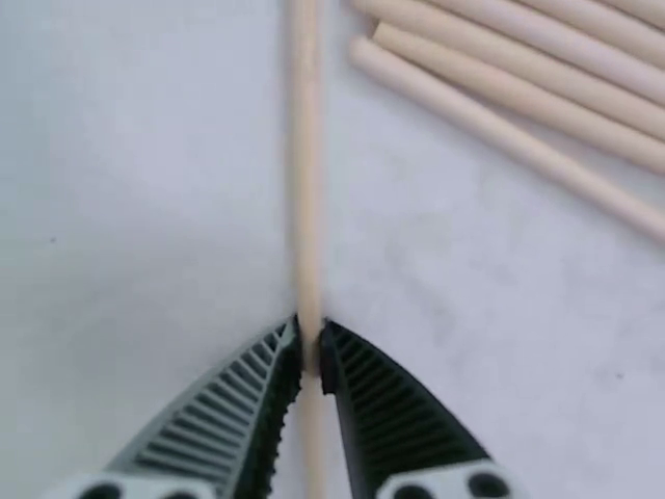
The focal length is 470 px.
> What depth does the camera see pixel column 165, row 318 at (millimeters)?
142 millimeters
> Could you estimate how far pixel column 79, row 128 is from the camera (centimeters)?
12.3 centimeters
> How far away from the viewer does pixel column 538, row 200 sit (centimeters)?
12.7 centimeters
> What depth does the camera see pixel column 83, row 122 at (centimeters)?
12.2 centimeters
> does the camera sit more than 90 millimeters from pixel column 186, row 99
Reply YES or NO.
YES
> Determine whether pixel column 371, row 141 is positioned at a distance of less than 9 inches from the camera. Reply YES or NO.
YES
